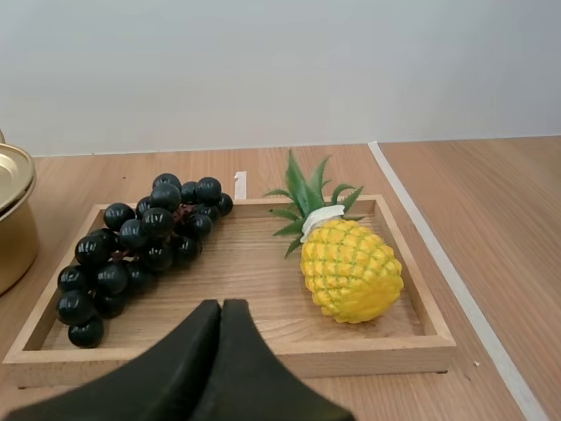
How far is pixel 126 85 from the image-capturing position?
43.3 cm

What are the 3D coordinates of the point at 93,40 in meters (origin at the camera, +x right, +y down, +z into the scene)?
(-0.199, -0.181, 0.402)

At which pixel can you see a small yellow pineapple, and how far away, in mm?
(347,265), 230 mm

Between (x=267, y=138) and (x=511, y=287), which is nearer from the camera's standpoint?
(x=511, y=287)

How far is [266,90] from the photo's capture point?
0.45 metres

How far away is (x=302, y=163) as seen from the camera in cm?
45.7

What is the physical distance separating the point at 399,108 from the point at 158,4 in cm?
29.5

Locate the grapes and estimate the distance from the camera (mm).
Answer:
(139,252), 260 mm

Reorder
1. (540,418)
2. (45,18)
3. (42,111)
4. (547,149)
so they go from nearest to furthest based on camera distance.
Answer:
1. (540,418)
2. (45,18)
3. (42,111)
4. (547,149)

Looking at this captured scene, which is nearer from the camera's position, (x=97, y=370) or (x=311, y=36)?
(x=97, y=370)

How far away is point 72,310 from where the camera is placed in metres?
0.22

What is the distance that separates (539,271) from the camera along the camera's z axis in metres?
0.31

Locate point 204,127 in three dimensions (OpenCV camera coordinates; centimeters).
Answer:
(-9.3, -10.1, 47.0)

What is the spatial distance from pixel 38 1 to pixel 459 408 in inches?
19.54

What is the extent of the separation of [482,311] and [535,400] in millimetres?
65

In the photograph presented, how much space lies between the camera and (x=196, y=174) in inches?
17.26

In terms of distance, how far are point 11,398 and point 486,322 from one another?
0.31 meters

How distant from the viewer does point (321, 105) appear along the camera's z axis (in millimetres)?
466

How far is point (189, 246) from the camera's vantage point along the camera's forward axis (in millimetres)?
278
